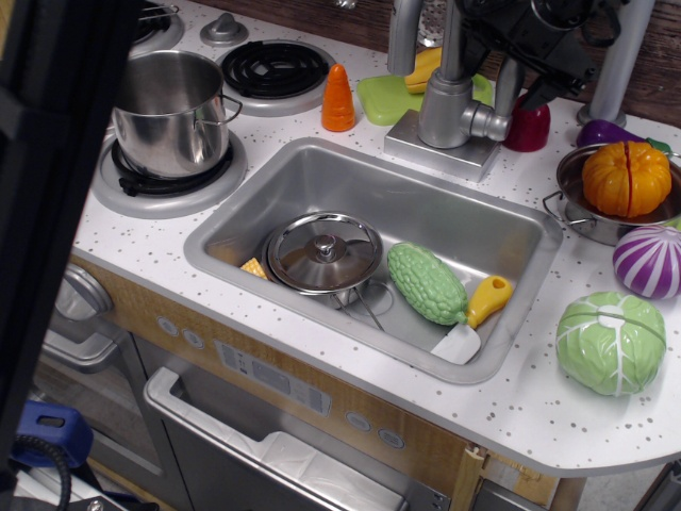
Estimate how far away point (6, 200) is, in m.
0.164
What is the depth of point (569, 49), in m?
0.468
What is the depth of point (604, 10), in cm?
41.1
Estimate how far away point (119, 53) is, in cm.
16.4
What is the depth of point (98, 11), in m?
0.154
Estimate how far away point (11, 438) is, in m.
0.202
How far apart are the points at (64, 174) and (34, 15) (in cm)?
3.9
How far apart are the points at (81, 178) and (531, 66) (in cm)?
40.3
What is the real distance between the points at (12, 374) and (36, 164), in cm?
6.7
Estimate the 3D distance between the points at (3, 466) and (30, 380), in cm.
3.4
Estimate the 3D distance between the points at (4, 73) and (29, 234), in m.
0.041
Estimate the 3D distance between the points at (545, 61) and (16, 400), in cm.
40.9
